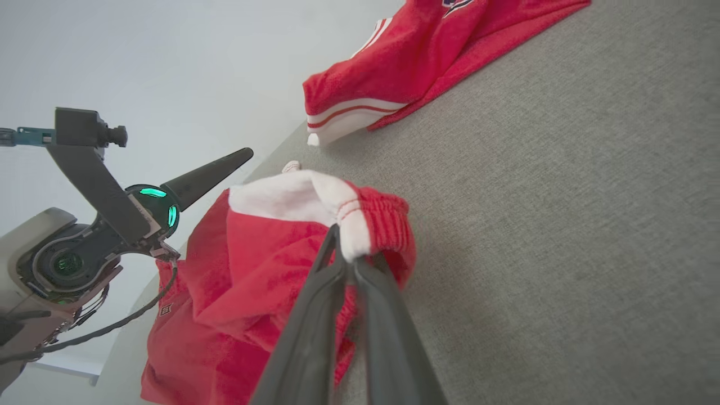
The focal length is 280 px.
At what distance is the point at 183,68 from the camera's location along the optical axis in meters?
0.501

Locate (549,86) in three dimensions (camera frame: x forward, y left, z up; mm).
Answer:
(154, -107, 78)

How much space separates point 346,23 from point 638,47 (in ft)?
1.574

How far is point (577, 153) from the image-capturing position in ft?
0.419

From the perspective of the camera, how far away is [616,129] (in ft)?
0.394

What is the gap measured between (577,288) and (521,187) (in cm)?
5.5

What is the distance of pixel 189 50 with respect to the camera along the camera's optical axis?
48.6 centimetres

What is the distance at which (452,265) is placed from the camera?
146 mm

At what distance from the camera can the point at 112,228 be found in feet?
0.605

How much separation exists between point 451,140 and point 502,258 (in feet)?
0.301

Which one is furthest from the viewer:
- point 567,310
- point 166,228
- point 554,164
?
point 166,228

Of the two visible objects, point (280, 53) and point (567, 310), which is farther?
point (280, 53)

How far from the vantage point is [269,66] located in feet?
1.694

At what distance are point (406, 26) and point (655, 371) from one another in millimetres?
236

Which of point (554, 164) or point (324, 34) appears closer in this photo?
point (554, 164)

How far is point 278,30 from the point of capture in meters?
0.485

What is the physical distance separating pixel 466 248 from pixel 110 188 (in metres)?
0.225

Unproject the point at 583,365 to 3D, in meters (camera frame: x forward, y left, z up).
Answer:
(0.098, -0.081, -0.052)

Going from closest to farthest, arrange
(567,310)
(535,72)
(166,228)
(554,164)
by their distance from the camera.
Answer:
1. (567,310)
2. (554,164)
3. (535,72)
4. (166,228)

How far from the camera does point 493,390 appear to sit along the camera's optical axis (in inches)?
4.45

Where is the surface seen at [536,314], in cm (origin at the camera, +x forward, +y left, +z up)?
(11.3, -7.3, -3.8)

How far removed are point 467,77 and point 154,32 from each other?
0.552 metres

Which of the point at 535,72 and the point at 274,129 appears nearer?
the point at 535,72
